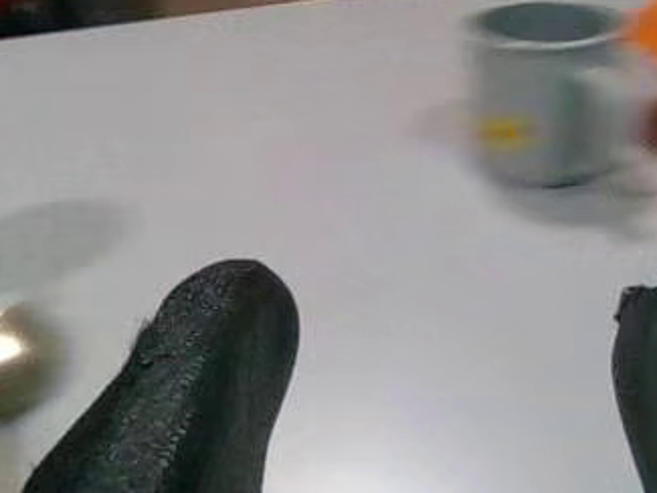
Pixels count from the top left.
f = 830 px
**Question:** Which is farther out, the surface at (x=627, y=342) or the surface at (x=15, y=411)?
a: the surface at (x=627, y=342)
b: the surface at (x=15, y=411)
**Answer:** b

**Question:** distance camera the surface at (x=643, y=415)
a: 0.021 m
b: 0.090 m
c: 0.043 m
**Answer:** b

**Question:** how much farther is the surface at (x=506, y=81) compared to the surface at (x=653, y=350)
a: 0.152 m
b: 0.305 m
c: 0.614 m
**Answer:** b

**Question:** What distance is there between the surface at (x=643, y=415) and the surface at (x=506, y=81)?
a: 0.606 m
b: 0.322 m
**Answer:** b

**Question:** Depth reading at the surface at (x=241, y=306)?
a: 0.087 m
b: 0.135 m
**Answer:** a

**Question:** depth from camera for the surface at (x=556, y=219)
a: 0.404 m
b: 0.196 m
**Answer:** a

